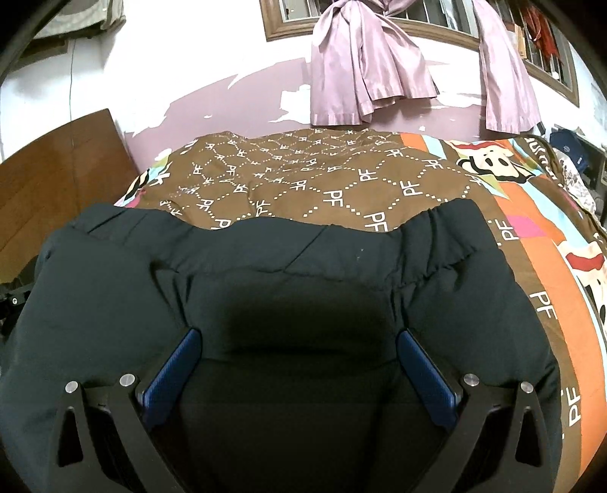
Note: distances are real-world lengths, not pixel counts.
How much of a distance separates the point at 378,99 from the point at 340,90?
0.455ft

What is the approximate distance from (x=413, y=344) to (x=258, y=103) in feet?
3.215

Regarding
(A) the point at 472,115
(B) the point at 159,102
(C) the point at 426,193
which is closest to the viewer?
(C) the point at 426,193

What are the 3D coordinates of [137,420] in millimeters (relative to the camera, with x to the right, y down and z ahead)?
(-48, 47, 44)

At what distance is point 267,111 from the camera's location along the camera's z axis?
78.5 centimetres

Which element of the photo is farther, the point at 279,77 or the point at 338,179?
the point at 279,77

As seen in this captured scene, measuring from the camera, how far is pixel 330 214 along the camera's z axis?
0.913 ft

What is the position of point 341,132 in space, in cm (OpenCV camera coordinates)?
(13.9, -43.8, 68.3)

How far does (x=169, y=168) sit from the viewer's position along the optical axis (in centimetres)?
59.1

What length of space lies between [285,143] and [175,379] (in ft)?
2.408

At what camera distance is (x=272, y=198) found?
0.333 meters

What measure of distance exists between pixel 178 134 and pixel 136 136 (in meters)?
0.291

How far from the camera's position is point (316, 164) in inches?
18.58

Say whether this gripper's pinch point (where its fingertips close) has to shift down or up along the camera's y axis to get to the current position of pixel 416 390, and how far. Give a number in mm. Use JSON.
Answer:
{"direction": "down", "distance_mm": 19}

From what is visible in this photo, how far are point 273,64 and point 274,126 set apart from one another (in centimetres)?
27.4

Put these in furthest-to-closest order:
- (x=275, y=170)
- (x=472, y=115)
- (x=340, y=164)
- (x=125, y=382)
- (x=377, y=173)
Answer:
(x=472, y=115) → (x=275, y=170) → (x=340, y=164) → (x=377, y=173) → (x=125, y=382)

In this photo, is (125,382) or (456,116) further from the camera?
(456,116)

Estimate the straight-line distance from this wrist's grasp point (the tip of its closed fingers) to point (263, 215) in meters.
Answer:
0.216

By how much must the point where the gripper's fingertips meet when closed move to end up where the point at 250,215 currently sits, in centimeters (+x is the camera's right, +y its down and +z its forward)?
(-7.1, -10.3, 18.8)

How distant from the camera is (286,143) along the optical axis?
673mm

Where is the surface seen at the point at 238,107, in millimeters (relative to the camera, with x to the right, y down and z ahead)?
(-255, -641, 776)

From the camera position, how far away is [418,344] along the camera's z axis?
8.9 cm

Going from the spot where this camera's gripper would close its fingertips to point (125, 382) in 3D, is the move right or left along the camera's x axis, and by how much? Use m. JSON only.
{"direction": "left", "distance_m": 0.066}

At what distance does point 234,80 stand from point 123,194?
746 millimetres

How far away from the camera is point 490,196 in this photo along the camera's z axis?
215 millimetres

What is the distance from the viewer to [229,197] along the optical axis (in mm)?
349

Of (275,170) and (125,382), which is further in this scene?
(275,170)
